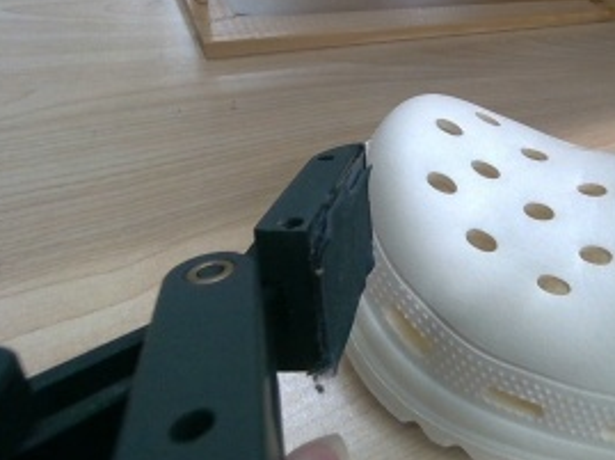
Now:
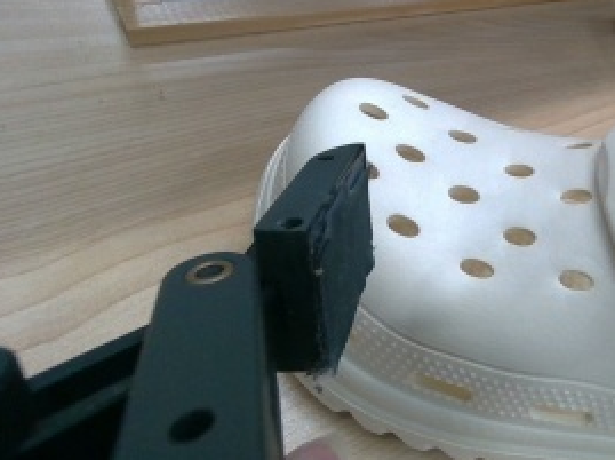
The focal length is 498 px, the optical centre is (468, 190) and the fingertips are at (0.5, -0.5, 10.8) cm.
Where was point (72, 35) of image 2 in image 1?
[153, 47]
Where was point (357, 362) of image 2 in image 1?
[430, 373]
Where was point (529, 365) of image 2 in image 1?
[602, 382]
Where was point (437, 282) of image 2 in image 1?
[513, 297]
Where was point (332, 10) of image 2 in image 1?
[392, 27]
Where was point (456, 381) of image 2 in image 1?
[529, 396]
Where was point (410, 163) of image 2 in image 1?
[486, 179]
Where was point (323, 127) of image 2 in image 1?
[402, 141]
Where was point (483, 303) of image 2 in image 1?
[556, 317]
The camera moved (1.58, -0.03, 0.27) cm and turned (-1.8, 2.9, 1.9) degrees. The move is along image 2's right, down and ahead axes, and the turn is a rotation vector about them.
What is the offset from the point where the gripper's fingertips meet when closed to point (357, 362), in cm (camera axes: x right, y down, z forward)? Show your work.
Match in image 1: (430, 373)
Lens distortion: small
Without the rotation = (430, 373) rotated by (1.8, -2.9, -1.9) degrees = (411, 358)
Shift in x = 411 − 357 = 54 px
Pixels from centre = 411 − 468 = -57 px
Depth = (focal length × move right − pixels from centre × move ahead) / shift = (498 × 1.58 − (-57) × 0.27) / 54 = (786.84 − (-15.39)) / 54 = 802.23 / 54 = 14.9 cm
Right of the camera = (x − centre x) × depth / focal length = (357 − 468) × 14.9 / 498 = -3.3 cm
Down from the camera = (y − centre y) × depth / focal length = (362 − 190) × 14.9 / 498 = 5.1 cm
From the fingertips = (right, down, depth) − fingertips = (-3.3, 5.1, 14.9) − (0.5, -0.5, 10.8) = (-3.8, 5.6, 4.1) cm
If I closed now, would that point be between the fingertips? no
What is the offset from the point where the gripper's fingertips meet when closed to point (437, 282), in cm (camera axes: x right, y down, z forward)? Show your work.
Match in image 1: (513, 297)
Lens distortion: small
Without the rotation = (513, 297) rotated by (1.8, -2.9, -1.9) degrees = (491, 279)
Shift in x = 491 − 437 = 54 px
Pixels from centre = 491 − 468 = 23 px
Depth = (focal length × move right − pixels from centre × move ahead) / shift = (498 × 1.58 − 23 × 0.27) / 54 = (786.84 − 6.21) / 54 = 780.63 / 54 = 14.5 cm
Right of the camera = (x − centre x) × depth / focal length = (437 − 468) × 14.5 / 498 = -0.9 cm
Down from the camera = (y − centre y) × depth / focal length = (282 − 190) × 14.5 / 498 = 2.7 cm
From the fingertips = (right, down, depth) − fingertips = (-0.9, 2.7, 14.5) − (0.5, -0.5, 10.8) = (-1.4, 3.2, 3.7) cm
If I closed now, would that point be between the fingertips? no
